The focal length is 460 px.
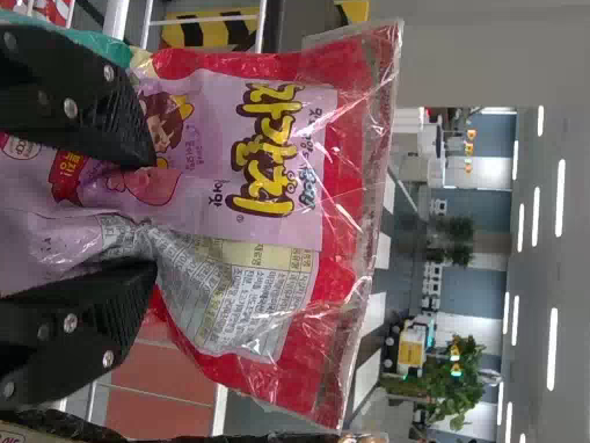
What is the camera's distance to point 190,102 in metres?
0.149

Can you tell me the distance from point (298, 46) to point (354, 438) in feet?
3.336

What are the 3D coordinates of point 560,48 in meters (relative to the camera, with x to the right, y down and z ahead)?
(0.887, -0.581, 1.473)

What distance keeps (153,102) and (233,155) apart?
0.115ft

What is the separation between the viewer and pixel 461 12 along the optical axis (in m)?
1.418

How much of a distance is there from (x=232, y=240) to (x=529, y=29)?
1608 mm

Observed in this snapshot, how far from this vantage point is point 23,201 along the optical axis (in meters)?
0.137

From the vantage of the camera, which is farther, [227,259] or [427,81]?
[427,81]

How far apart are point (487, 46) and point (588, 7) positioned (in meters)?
0.325

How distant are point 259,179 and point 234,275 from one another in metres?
0.030

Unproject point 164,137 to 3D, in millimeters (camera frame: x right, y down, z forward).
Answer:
(-43, -28, 150)

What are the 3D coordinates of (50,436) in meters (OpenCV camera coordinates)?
(-0.098, 0.087, 0.187)

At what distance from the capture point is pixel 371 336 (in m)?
6.513

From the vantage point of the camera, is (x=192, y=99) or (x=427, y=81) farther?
(x=427, y=81)

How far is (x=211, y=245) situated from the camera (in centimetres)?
14.1

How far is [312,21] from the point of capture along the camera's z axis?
1146 mm

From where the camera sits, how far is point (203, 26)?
1692 mm

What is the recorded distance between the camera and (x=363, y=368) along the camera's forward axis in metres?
6.290

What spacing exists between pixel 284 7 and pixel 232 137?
97.1 centimetres

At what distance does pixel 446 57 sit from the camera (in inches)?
65.09
